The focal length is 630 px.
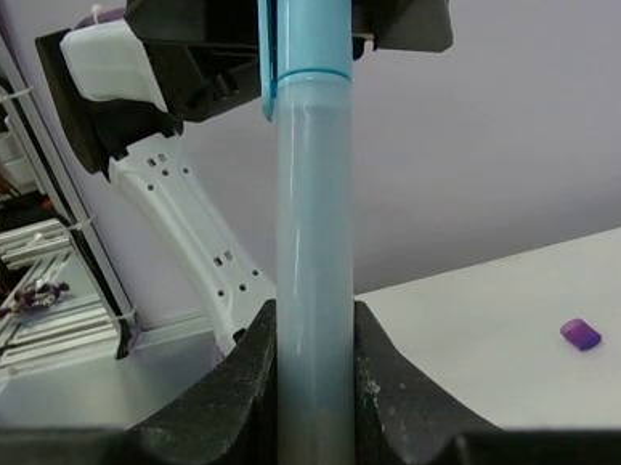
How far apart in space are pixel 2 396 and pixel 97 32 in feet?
1.945

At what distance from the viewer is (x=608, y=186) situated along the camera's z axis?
2.669 ft

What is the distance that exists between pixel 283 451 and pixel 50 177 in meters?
0.756

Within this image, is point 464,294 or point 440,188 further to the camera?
point 440,188

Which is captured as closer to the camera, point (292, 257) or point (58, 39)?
point (292, 257)

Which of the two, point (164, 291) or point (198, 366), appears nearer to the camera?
point (198, 366)

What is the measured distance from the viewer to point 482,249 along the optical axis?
85.1 centimetres

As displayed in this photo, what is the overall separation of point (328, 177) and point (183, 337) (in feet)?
2.510

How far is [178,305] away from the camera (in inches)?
34.53

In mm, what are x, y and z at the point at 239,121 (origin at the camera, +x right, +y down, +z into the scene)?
(-86, -136, 768)

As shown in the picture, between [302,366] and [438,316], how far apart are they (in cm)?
63.5

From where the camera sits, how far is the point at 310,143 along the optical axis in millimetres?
107

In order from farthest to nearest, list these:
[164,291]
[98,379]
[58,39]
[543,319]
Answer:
[164,291] > [98,379] > [543,319] > [58,39]

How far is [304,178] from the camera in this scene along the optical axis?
10.7 centimetres

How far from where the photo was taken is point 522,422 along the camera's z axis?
547mm

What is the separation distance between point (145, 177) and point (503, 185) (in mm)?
484

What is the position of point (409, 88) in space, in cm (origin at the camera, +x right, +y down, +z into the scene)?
(12.1, -17.4, 75.7)

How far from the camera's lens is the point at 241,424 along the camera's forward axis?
0.079 metres

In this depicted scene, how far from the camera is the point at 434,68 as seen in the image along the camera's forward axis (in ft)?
2.449

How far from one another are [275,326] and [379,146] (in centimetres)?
68.1

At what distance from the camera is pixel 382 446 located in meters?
0.071

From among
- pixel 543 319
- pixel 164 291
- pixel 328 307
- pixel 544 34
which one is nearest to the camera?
pixel 328 307

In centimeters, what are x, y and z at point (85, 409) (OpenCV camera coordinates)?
(-26.8, 21.2, 75.4)
